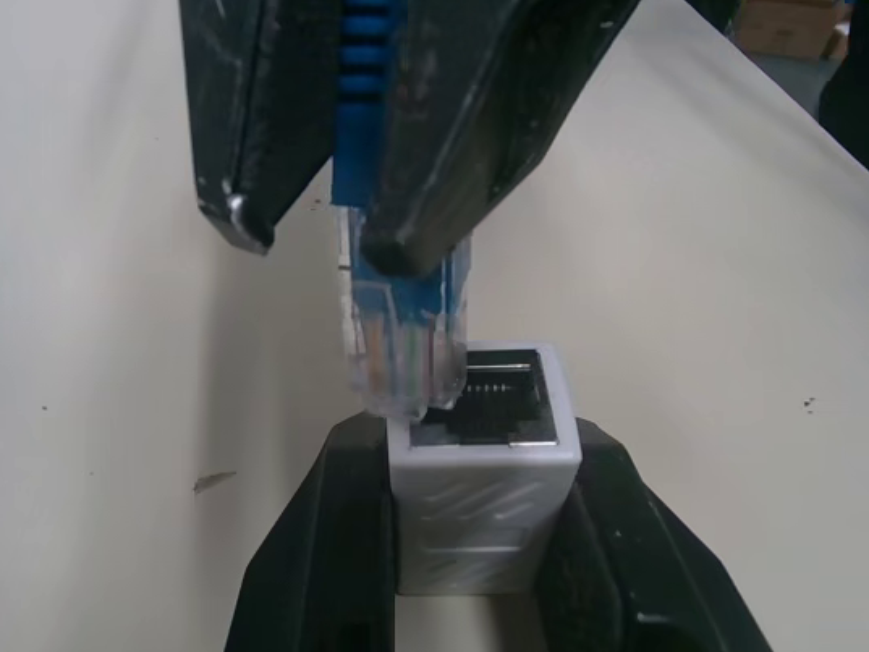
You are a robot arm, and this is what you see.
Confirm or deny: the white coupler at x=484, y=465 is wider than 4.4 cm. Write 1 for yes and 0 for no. 0
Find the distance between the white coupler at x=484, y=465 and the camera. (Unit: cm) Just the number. 6.8
